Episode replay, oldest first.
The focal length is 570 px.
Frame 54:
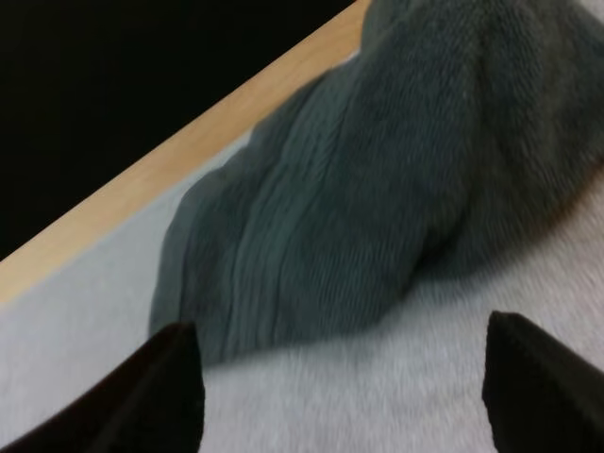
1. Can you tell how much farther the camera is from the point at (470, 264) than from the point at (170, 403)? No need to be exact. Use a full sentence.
Measured from the camera, the point at (470, 264) sits behind the point at (170, 403) by 148 mm.
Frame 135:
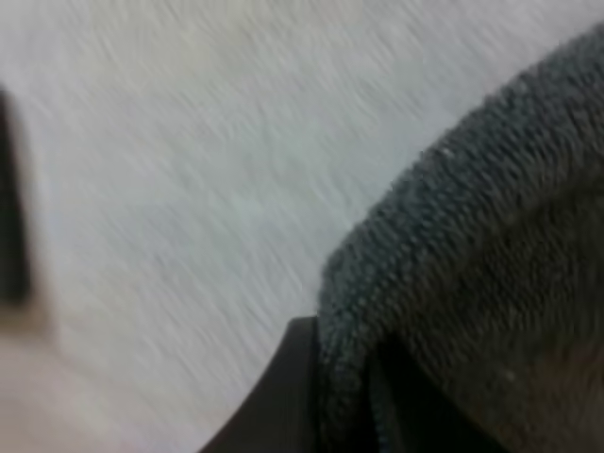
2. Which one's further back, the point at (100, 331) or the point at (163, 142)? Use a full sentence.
Of the point at (100, 331) and the point at (163, 142), the camera is farther from the point at (100, 331).
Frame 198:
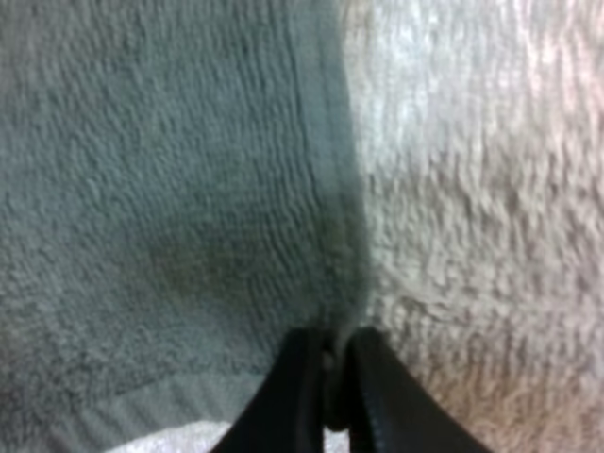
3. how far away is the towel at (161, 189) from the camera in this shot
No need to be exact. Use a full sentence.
The camera's distance to the towel at (161, 189) comes out to 121 mm.
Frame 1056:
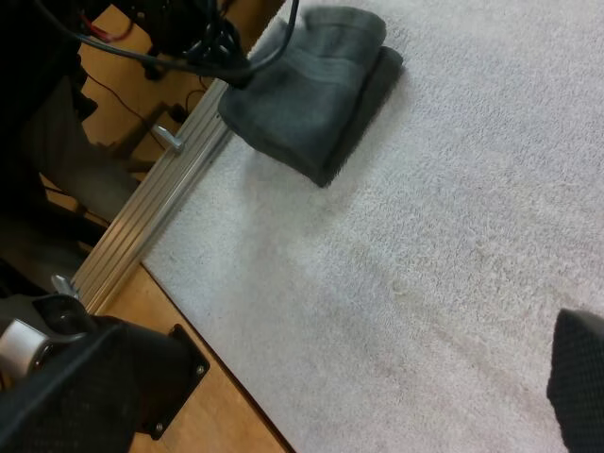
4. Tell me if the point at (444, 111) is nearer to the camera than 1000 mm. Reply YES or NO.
YES.
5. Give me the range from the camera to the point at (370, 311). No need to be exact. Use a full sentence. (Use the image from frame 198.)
The estimated depth of the point at (370, 311) from the camera is 120 mm.
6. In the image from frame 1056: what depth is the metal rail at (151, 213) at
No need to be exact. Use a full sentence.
The distance from the camera to the metal rail at (151, 213) is 732 mm.
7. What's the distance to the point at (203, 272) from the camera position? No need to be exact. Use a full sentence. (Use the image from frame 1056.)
The z-distance from the camera to the point at (203, 272) is 639 mm.
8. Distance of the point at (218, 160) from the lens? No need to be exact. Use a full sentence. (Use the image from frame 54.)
The photo places the point at (218, 160) at a depth of 356 mm.
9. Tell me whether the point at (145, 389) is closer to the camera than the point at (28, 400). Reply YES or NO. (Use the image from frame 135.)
YES.
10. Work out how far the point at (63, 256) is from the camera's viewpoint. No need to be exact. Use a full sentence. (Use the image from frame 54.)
From the lens, the point at (63, 256) is about 419 mm away.
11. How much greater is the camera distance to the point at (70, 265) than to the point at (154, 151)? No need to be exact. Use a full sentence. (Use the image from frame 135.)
Compared with the point at (154, 151), the point at (70, 265) is farther from the lens by 64 mm.
